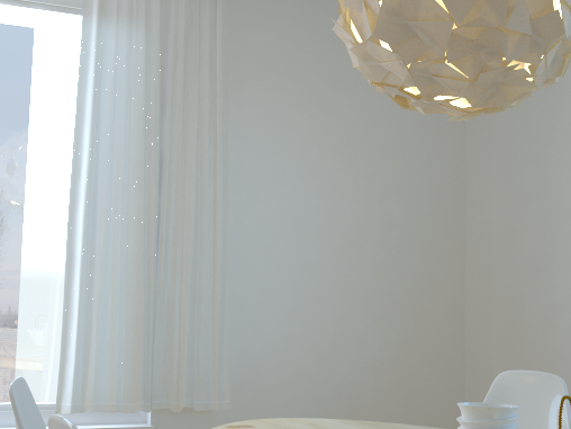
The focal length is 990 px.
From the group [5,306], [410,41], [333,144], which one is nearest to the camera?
[410,41]

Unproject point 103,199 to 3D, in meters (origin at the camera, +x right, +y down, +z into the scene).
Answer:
(-0.79, -0.06, 4.30)

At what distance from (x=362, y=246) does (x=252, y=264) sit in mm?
609

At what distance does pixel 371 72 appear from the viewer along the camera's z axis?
7.98 ft

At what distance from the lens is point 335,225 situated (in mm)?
4920

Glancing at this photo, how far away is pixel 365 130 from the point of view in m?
5.03

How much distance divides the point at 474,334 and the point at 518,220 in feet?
2.18

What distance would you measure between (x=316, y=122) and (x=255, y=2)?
653mm

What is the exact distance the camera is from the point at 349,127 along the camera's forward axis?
16.4ft

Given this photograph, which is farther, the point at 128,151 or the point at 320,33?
the point at 320,33

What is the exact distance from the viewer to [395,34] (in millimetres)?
2287

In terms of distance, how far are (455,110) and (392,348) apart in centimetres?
276

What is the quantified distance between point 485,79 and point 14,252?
2.64m

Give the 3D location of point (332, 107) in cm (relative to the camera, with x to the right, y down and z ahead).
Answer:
(23, -53, 495)

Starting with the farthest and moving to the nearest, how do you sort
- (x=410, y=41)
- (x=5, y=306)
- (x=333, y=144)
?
(x=333, y=144), (x=5, y=306), (x=410, y=41)

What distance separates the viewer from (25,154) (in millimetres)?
4347

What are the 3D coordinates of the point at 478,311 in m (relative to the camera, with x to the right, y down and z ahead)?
(0.98, 0.49, 5.14)

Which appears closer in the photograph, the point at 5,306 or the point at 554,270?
the point at 5,306

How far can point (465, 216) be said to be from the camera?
527 centimetres

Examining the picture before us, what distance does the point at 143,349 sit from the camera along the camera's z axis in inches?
169

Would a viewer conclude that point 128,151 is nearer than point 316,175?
Yes

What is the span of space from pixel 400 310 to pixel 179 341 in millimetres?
1228

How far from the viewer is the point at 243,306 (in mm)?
4671
